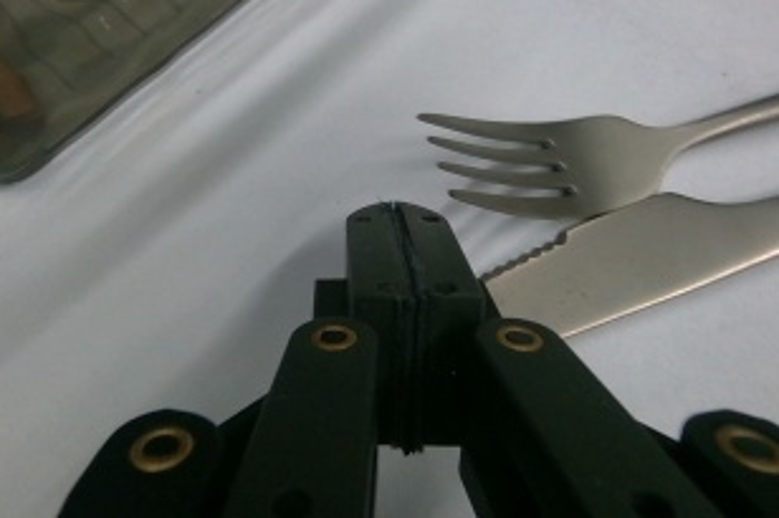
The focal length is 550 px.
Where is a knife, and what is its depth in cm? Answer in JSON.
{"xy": [666, 246], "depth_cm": 11.6}
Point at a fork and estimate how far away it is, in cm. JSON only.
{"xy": [590, 160], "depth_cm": 12.1}
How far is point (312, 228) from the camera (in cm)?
12.0
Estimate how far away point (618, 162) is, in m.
0.122
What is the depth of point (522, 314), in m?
0.095
